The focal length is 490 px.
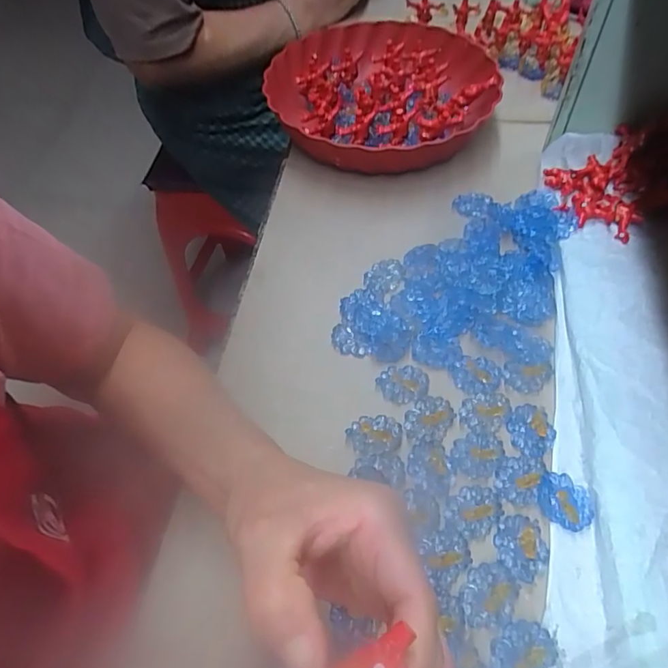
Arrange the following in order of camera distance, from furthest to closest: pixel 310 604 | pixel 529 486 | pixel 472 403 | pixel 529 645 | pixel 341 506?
pixel 472 403 → pixel 529 486 → pixel 529 645 → pixel 341 506 → pixel 310 604

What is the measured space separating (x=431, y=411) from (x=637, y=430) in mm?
136

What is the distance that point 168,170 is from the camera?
33.99 inches

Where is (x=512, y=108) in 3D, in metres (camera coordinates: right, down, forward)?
(0.203, -0.254, 0.556)

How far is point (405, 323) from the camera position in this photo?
0.376m

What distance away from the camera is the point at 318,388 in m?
0.385

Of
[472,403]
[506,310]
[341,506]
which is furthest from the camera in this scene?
[506,310]

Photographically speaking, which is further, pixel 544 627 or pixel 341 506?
pixel 544 627

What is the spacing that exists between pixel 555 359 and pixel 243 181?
607 millimetres

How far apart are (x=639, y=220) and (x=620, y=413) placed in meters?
0.191

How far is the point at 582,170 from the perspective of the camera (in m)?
0.439

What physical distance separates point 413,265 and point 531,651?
29.3 centimetres

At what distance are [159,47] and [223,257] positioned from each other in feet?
2.710

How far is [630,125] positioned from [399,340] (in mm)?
303

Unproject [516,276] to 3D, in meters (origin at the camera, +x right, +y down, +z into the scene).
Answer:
(0.154, -0.048, 0.405)

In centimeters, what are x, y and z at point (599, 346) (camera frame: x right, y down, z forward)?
(19.7, 1.0, 35.2)

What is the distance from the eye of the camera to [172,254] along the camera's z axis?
3.520 feet

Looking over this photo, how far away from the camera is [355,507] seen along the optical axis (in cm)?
18.5

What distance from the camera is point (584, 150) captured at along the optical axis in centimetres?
44.2

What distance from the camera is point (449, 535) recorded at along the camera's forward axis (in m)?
0.298

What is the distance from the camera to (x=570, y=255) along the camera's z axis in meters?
0.413

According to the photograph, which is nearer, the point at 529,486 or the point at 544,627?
the point at 544,627

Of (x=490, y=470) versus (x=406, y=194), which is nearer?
(x=490, y=470)
